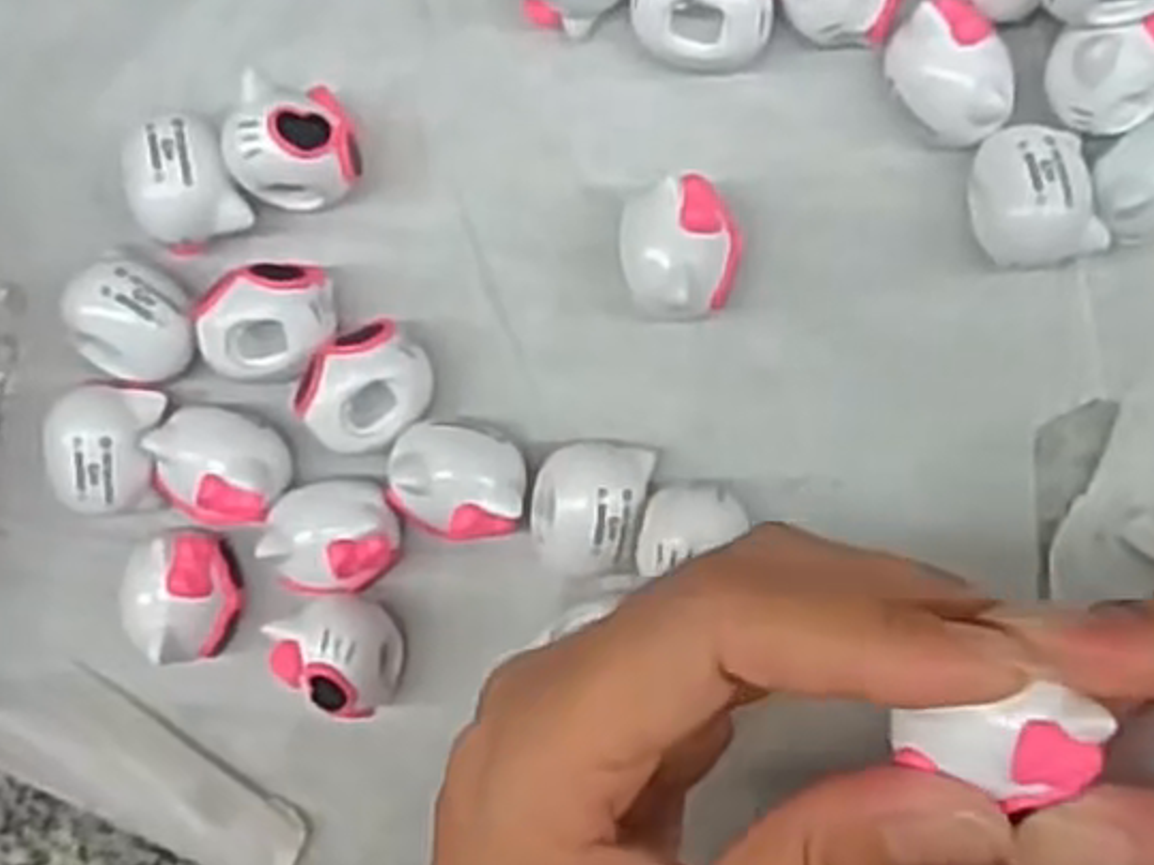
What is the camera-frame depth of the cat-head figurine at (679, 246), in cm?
27.1
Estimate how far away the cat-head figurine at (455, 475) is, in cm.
27.5
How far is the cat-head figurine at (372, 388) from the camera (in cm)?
27.7
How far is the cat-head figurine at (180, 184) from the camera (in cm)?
27.4
